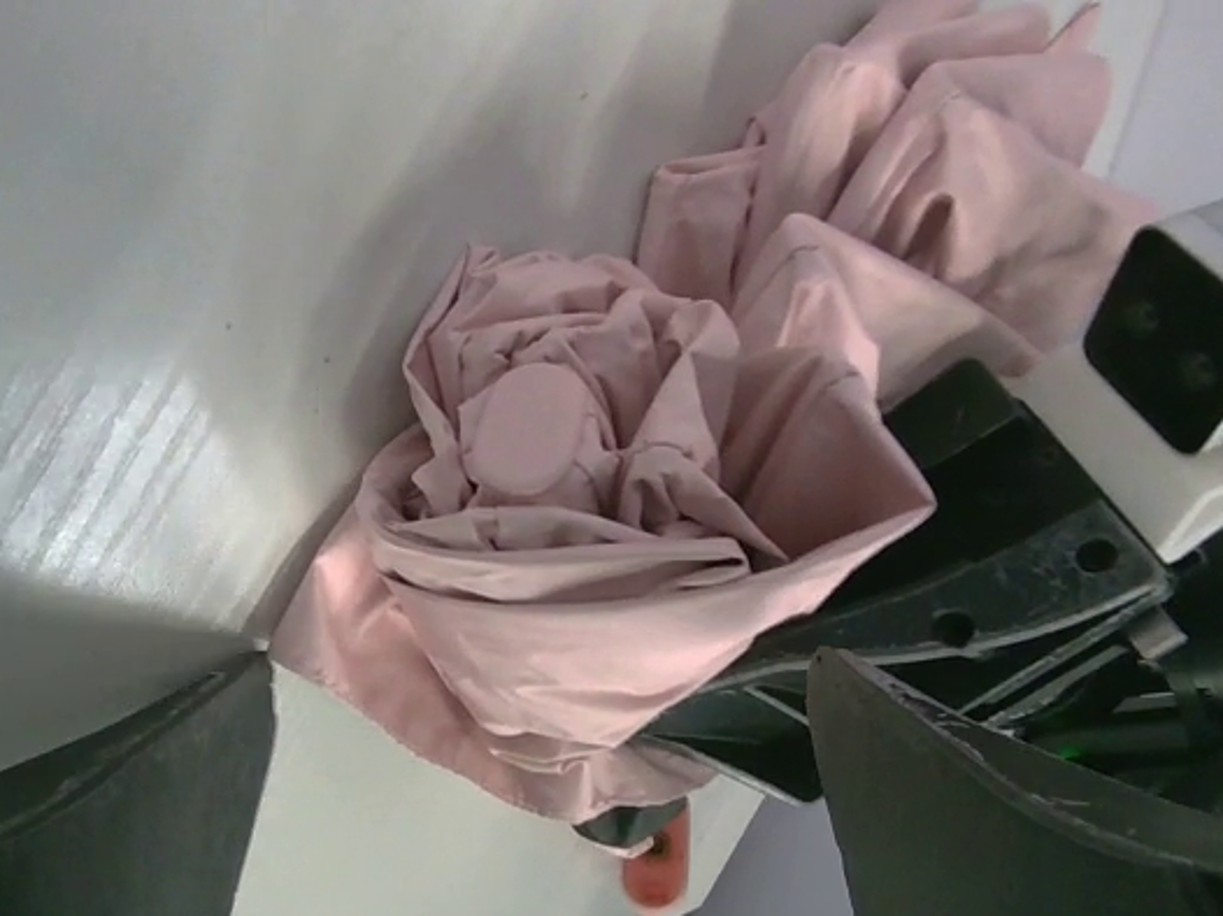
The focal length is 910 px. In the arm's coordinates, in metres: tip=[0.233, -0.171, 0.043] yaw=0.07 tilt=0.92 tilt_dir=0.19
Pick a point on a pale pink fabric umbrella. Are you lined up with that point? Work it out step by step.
Pale pink fabric umbrella: at (647, 466)
Spot straight below the gripper: (538, 673)
Error right in the image ≈ 0.023 m
Error up in the image ≈ 0.031 m
Image right, in the arm's axes = (cos(yaw), sin(yaw)) = (cos(0.07), sin(0.07)) = (0.998, 0.070)
Image up, in the arm's axes = (-sin(yaw), cos(yaw)) = (-0.070, 0.998)
Move = error right × image right + error up × image up = 0.023 × (0.998, 0.070) + 0.031 × (-0.070, 0.998) = (0.021, 0.033) m
Target = tip + move = (0.233, -0.171) + (0.021, 0.033) = (0.254, -0.138) m
Length of the move = √(0.021² + 0.033²) = 0.039 m
Lined up (within 0.02 m)? 0.039 ≥ 0.02, so no
